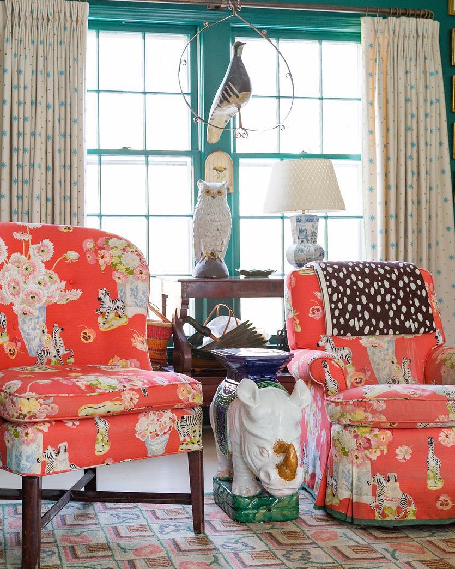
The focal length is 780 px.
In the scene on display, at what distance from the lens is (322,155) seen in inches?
195

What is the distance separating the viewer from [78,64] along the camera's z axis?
4404 mm

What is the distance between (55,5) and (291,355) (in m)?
2.66

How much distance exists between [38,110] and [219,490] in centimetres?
248

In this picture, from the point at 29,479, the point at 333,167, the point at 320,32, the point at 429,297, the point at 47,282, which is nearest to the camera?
the point at 29,479

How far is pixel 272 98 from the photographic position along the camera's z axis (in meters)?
4.85

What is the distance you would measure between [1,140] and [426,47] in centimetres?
258

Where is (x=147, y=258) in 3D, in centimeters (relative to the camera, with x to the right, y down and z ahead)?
(-48, -16, 473)

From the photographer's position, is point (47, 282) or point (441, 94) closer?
point (47, 282)

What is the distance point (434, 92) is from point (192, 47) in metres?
1.50

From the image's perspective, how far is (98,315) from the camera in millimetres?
2863

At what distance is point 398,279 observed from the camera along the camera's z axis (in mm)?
3392

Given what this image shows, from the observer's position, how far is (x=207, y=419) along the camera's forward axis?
4569 mm

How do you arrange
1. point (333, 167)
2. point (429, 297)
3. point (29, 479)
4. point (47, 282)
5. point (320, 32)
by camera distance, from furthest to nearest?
point (320, 32) > point (333, 167) > point (429, 297) > point (47, 282) > point (29, 479)

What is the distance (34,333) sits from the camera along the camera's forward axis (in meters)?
2.76

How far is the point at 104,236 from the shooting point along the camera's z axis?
2951 mm

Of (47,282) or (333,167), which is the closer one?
(47,282)

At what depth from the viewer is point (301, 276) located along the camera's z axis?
10.7 feet

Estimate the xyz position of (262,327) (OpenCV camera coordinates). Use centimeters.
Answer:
(21, 26, 464)

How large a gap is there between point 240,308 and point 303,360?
1.87 metres

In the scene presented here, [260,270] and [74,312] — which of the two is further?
[260,270]

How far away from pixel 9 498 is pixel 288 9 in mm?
3354

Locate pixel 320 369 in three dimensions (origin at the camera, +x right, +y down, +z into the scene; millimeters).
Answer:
(337, 307, 2798)
